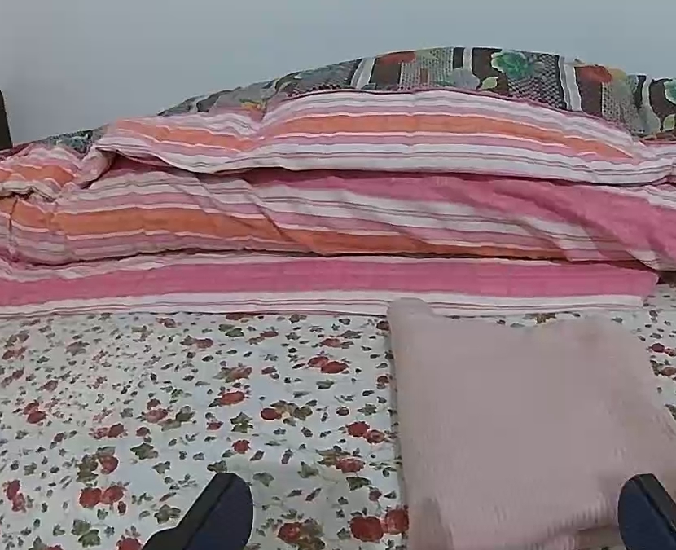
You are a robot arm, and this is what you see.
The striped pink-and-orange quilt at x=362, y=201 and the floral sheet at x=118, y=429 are 0.378 m apart.
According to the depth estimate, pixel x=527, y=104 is 0.628 m from the camera.
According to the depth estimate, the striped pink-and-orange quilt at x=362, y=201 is 0.609 m from the camera.
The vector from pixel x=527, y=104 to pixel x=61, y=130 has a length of 0.993 m.
